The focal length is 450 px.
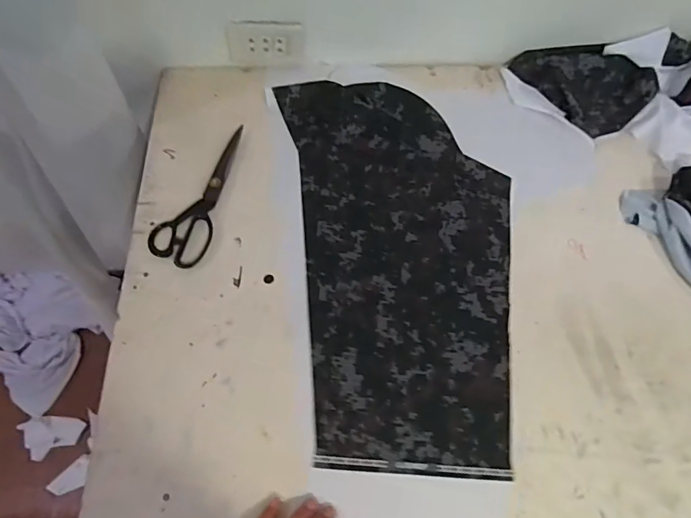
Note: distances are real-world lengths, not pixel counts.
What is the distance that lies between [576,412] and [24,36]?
0.967 m

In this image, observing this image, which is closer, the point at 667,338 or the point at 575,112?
the point at 667,338

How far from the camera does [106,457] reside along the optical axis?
1.604 ft

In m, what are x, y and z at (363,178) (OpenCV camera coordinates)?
(0.027, -0.121, 0.685)

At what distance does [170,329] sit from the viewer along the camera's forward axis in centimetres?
56.1

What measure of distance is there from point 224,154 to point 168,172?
0.277ft

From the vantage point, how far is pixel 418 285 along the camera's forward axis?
60.4 centimetres

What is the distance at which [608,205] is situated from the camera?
68.5 cm

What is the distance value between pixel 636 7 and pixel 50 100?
105.1 cm

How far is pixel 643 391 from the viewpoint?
0.553 meters

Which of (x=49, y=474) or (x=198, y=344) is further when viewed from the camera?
(x=49, y=474)

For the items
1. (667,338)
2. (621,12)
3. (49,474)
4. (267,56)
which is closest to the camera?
(667,338)

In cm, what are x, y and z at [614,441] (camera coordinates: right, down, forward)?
(31.1, 21.1, 52.7)

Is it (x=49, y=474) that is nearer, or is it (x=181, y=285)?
(x=181, y=285)

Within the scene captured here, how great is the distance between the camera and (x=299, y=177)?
0.682 metres

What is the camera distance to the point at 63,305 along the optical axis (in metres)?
1.330

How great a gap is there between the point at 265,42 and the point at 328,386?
0.556 metres

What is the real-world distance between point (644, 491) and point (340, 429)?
0.345 m

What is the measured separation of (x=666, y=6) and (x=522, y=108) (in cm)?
38.0

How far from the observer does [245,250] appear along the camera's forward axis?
619 mm

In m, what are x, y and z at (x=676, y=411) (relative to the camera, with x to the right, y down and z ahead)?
(0.396, 0.183, 0.545)

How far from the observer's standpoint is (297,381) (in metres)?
0.543

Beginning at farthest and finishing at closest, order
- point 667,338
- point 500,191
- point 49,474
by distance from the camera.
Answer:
1. point 49,474
2. point 500,191
3. point 667,338
